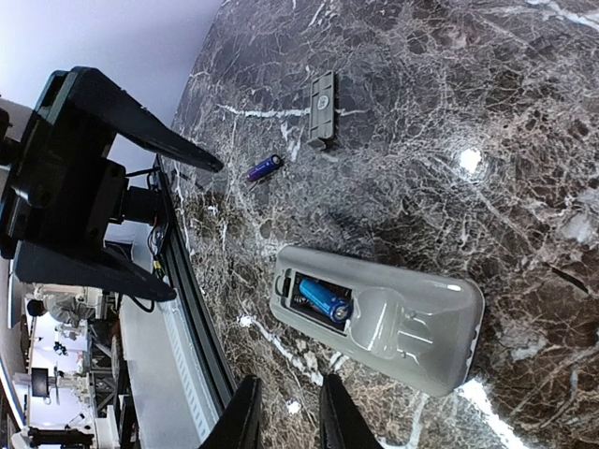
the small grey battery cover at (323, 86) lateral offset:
2 centimeters right
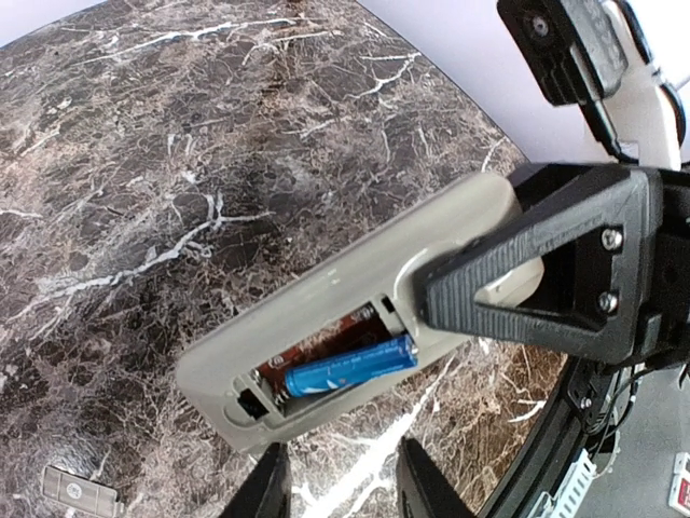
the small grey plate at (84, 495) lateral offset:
17 centimeters left
